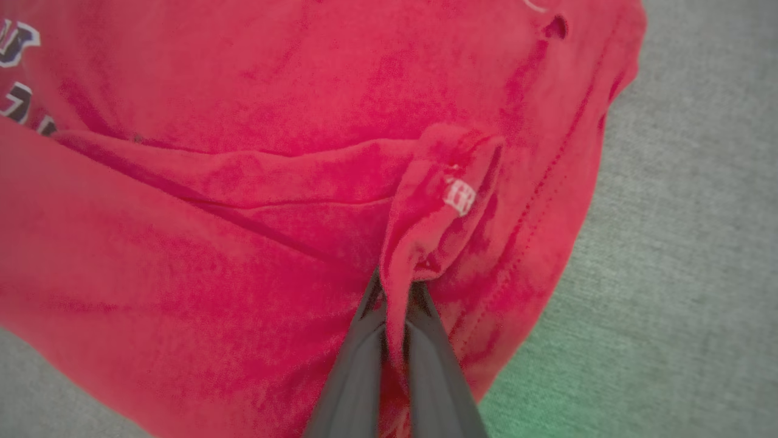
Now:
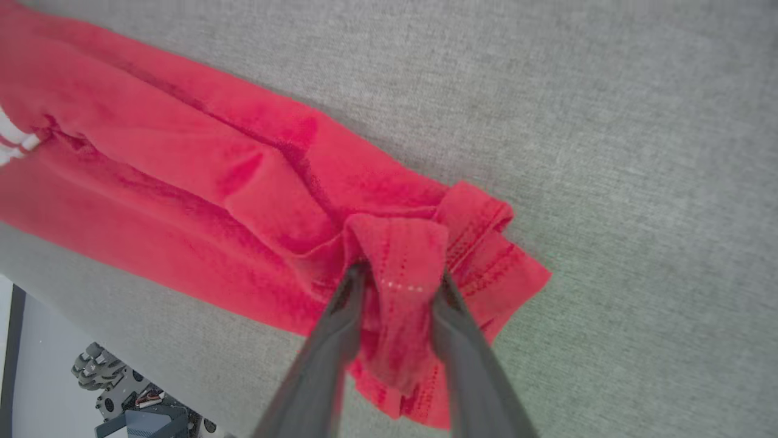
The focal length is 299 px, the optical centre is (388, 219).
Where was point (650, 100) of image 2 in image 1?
[569, 410]
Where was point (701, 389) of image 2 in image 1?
out of view
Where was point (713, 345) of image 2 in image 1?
out of view
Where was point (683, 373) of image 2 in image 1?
out of view
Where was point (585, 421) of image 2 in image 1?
out of view
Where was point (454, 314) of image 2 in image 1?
on the gripper
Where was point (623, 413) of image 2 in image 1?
out of view
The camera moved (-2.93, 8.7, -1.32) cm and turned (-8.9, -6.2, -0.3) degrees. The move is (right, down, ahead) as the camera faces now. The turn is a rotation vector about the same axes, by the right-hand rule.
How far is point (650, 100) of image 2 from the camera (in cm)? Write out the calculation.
In image 1: (569, 410)
Lens distortion: too large to triangulate
Depth by eye ≈ 10.3 cm
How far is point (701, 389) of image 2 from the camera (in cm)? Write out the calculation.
In image 1: out of view, so can't triangulate
Depth by eye ≈ 10.4 cm
